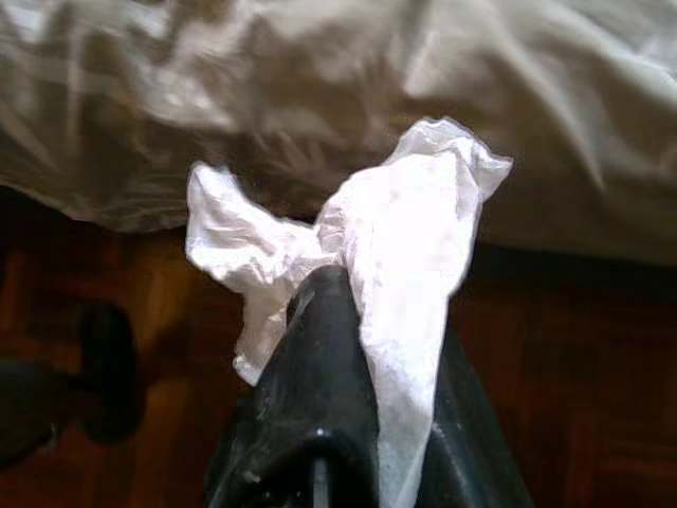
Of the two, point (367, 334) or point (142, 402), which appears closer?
point (367, 334)

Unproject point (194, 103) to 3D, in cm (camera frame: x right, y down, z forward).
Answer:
(-8.3, -8.4, 24.4)

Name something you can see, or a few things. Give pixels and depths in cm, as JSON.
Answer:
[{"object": "crumpled tissue", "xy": [392, 265], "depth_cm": 7.0}]

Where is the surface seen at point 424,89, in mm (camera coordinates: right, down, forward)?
(46, -83, 220)

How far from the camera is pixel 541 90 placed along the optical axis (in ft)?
0.70

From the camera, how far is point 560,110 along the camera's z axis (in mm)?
222

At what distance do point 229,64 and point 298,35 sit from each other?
40 mm

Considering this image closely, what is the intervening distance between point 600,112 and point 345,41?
138 millimetres

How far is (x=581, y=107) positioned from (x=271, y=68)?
163 millimetres

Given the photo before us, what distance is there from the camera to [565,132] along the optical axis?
232 mm

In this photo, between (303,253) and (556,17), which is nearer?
(303,253)

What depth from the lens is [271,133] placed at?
10.23 inches

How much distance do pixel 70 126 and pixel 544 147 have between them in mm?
288

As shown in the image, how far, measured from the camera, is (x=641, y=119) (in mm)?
219

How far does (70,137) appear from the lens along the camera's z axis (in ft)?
0.90

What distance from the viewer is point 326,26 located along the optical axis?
0.672 feet

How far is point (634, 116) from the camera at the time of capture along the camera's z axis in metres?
0.22

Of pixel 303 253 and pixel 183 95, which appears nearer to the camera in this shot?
pixel 303 253
